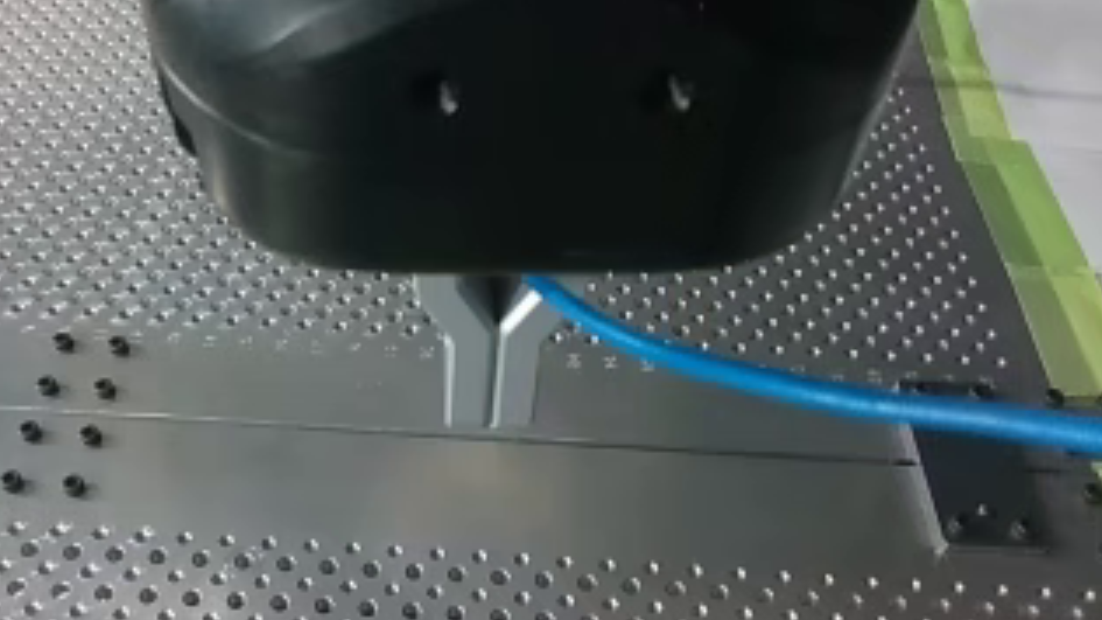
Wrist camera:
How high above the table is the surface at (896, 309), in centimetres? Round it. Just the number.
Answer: 0
